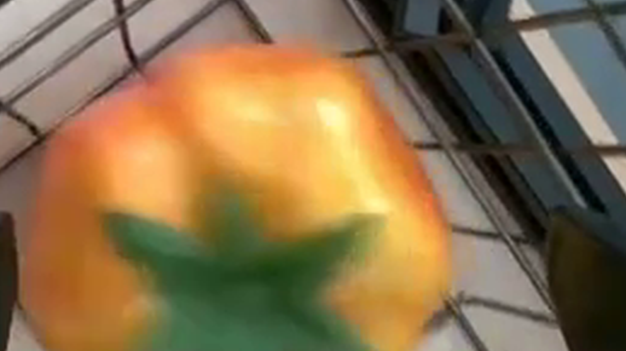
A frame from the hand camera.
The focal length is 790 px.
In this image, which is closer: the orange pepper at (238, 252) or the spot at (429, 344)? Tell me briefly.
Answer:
The orange pepper at (238, 252) is the nearer one.
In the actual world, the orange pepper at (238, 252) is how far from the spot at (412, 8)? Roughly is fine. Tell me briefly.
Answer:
0.09 metres
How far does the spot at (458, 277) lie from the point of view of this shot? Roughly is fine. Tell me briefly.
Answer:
Around 0.22 metres.
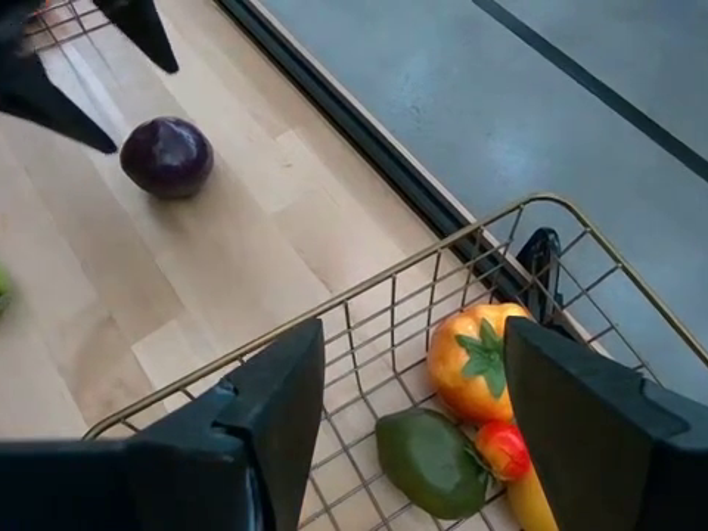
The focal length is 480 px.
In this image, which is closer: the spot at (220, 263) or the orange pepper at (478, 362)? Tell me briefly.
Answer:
The orange pepper at (478, 362) is the nearer one.
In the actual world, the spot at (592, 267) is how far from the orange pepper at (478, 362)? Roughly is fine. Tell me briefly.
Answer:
1.16 metres
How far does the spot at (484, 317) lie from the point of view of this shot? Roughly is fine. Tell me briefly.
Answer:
Around 0.31 metres.
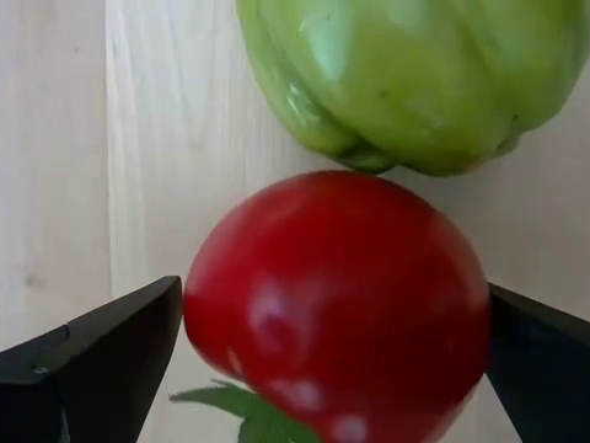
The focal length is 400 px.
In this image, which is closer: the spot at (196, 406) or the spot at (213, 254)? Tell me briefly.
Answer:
The spot at (213, 254) is the nearer one.
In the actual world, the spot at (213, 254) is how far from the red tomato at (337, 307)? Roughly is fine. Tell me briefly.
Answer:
0.03 metres
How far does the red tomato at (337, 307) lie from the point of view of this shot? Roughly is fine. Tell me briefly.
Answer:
Around 0.07 metres.
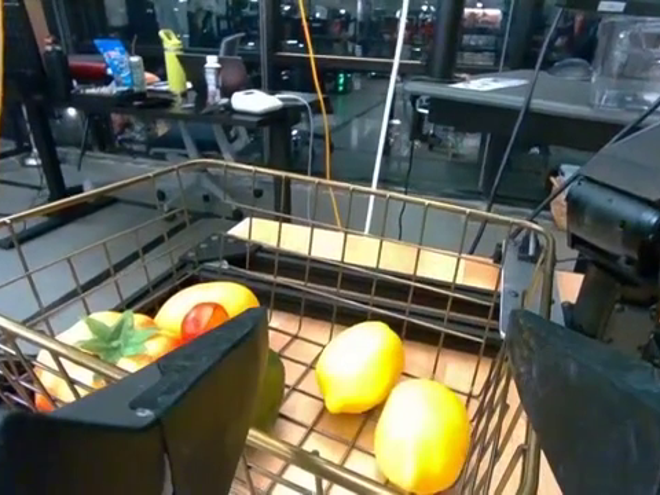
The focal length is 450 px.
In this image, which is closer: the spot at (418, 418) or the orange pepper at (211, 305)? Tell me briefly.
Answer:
The spot at (418, 418) is the nearer one.
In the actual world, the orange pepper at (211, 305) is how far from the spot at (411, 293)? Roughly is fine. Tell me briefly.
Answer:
0.17 metres
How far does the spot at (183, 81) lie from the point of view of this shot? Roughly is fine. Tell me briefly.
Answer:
Around 2.01 metres.
